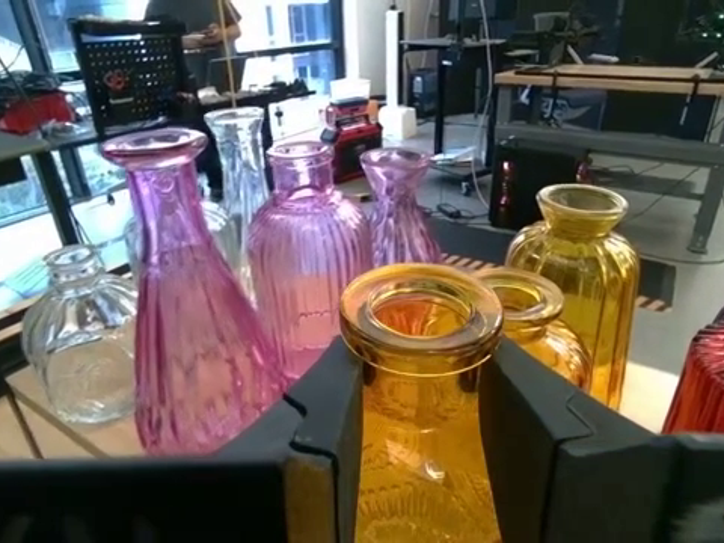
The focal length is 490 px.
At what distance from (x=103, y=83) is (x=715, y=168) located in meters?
2.845

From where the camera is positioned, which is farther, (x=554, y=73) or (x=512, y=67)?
(x=512, y=67)

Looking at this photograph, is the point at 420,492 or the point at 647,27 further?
the point at 647,27

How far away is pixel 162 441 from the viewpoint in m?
0.198

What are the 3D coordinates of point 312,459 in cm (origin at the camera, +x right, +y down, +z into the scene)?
(-0.6, 2.2, 5.7)

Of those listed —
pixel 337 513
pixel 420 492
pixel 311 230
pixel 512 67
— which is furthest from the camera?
pixel 512 67

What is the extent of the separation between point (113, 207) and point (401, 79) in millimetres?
2795

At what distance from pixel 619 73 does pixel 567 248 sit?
295.0cm

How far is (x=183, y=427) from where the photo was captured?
195mm

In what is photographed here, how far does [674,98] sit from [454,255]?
150.0 cm

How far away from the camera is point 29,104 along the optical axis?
209.5 cm

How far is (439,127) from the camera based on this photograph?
3.523m

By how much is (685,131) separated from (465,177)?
4.251 feet

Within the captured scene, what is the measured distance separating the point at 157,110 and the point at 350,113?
78.90 inches

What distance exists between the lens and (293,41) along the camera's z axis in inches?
181.76

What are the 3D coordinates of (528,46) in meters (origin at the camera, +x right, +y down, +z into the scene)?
(0.994, -1.344, 2.887)

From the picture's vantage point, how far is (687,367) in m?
0.150

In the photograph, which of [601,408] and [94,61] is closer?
[601,408]

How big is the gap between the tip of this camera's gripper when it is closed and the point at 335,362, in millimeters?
27

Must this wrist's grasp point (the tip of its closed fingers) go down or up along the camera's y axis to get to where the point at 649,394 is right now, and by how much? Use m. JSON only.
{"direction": "down", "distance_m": 0.045}

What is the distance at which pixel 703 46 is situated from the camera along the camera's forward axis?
2.765m

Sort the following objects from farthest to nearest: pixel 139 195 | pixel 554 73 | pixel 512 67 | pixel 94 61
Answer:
pixel 512 67 → pixel 554 73 → pixel 94 61 → pixel 139 195

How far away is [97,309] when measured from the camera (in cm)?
24.0

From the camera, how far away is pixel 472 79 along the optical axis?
3.532m

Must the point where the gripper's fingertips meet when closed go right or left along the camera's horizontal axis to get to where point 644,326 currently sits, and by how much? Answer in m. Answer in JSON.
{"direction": "right", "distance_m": 1.159}

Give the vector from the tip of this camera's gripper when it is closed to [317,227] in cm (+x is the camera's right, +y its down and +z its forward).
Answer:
(-3.3, -3.9, 11.7)

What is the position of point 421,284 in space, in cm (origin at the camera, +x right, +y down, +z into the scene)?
(1.3, 0.3, 10.5)
